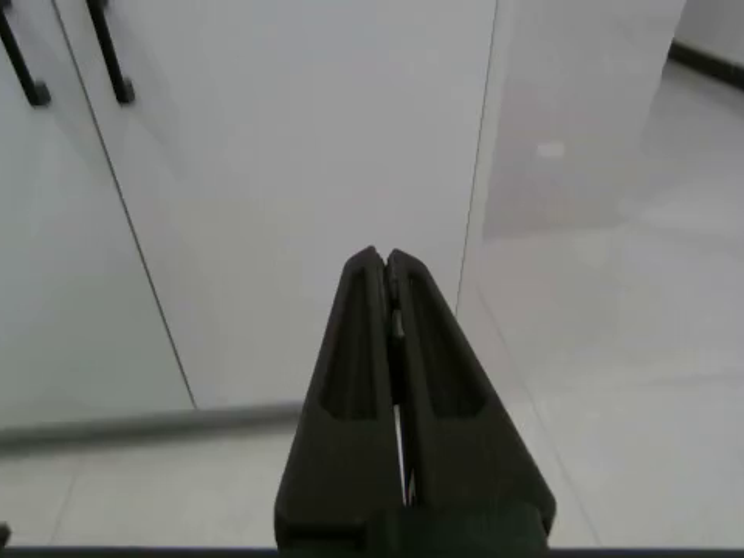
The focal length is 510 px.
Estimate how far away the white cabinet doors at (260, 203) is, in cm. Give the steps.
Actual size ≈ 37.2 cm
Edges: (127, 203), (468, 203)
Size in the image = 468 - 127 = 341 px
Depth = focal length × actual size / size in the image = 510 × 37.2 / 341 = 55.6 cm
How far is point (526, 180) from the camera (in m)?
1.178
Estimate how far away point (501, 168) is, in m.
1.147
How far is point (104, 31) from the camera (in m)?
0.417
